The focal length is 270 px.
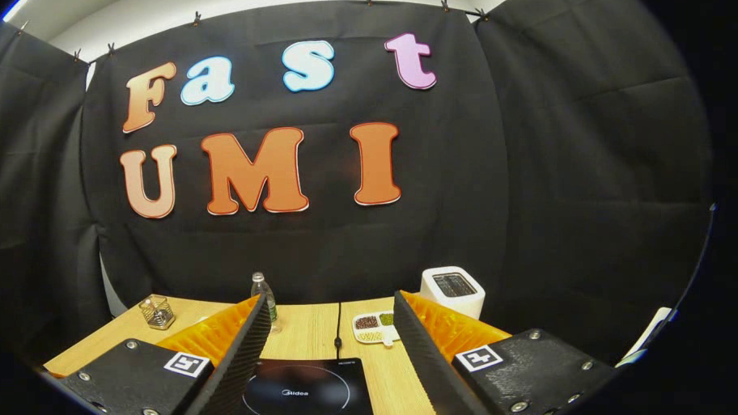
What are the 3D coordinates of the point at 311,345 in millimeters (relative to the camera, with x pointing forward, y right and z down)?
(583, -133, 416)

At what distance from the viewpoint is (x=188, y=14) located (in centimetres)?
67.9

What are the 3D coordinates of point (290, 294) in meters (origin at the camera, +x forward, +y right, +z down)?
(0.850, -0.267, 0.357)

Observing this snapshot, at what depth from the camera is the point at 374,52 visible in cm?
79.3

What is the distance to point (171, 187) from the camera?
72.0 centimetres

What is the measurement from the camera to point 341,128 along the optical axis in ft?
2.64

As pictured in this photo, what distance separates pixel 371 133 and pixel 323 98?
8.32 inches

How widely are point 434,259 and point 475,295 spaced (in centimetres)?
39.1

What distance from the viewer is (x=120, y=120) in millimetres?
640

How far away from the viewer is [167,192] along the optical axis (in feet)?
2.36

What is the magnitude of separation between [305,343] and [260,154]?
0.67 meters

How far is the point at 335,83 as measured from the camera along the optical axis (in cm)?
78.7

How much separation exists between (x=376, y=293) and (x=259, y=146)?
70.6cm

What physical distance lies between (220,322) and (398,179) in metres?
0.79

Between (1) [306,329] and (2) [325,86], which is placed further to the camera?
(2) [325,86]

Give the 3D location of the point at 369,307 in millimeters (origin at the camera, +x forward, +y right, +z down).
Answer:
(769, 12, 361)

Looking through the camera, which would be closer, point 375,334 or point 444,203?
point 375,334

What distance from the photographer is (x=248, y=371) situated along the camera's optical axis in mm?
88

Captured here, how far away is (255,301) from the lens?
0.434ft

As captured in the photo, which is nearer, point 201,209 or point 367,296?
point 201,209

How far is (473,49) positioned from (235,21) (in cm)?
101.7
